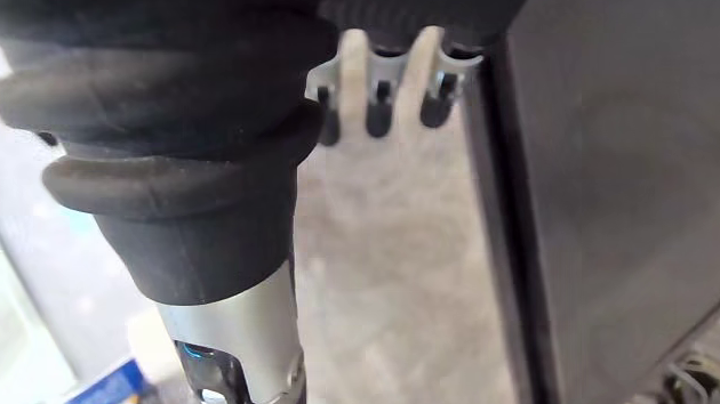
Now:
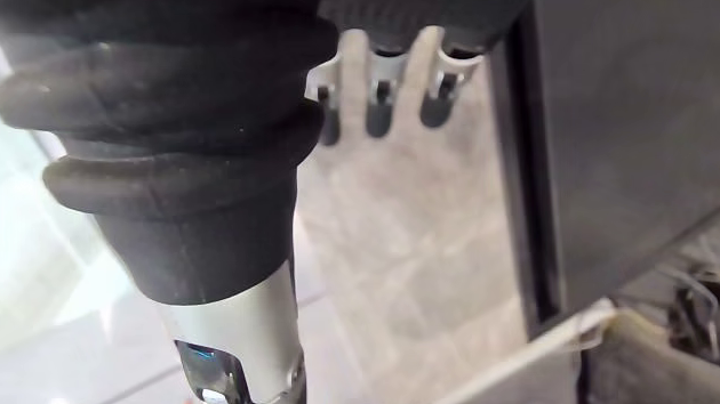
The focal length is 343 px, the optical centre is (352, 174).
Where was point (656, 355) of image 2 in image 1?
out of view
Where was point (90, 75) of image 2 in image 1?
on the gripper
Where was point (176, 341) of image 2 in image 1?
on the gripper
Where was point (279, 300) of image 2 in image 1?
on the gripper
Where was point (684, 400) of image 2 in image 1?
out of view
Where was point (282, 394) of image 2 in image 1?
on the gripper
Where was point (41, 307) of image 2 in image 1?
out of view
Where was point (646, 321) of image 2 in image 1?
out of view
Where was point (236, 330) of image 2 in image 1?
on the gripper
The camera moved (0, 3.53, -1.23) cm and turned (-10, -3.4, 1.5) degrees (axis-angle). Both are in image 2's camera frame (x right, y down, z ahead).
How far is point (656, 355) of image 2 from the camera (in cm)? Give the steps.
In image 1: out of view, so can't triangulate
Depth by eye ≈ 92.0 cm
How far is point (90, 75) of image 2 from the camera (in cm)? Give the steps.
In image 1: it moves with the camera, so can't triangulate
Depth by eye ≈ 4.4 cm
